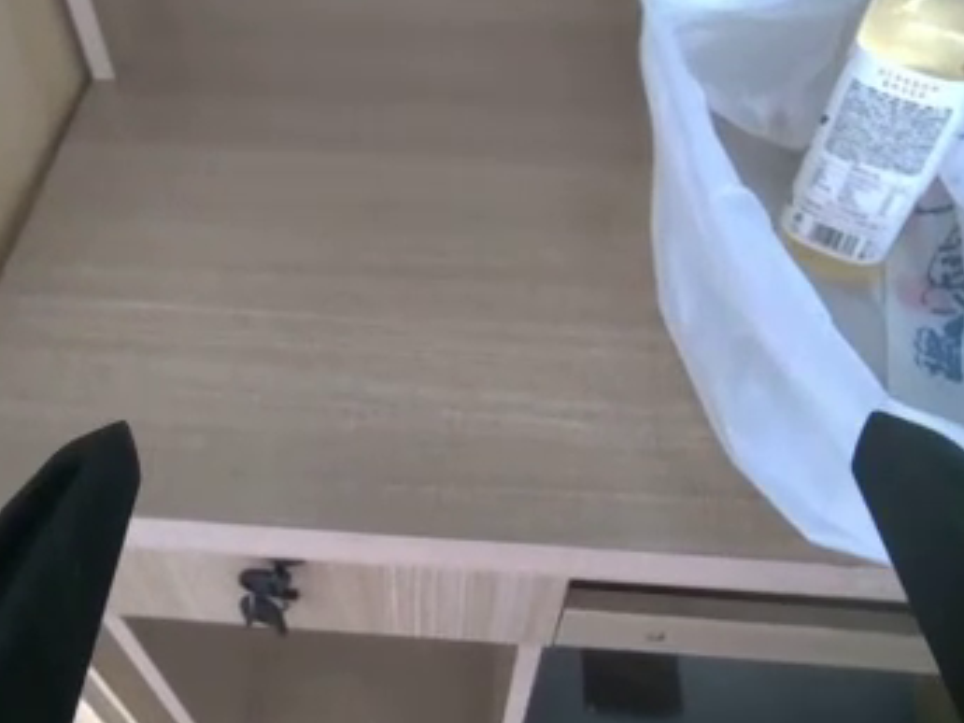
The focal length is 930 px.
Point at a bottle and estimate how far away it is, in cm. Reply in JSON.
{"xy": [940, 26], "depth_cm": 39.4}
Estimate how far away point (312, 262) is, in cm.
51.1
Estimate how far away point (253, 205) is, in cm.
53.7
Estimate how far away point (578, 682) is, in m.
1.124
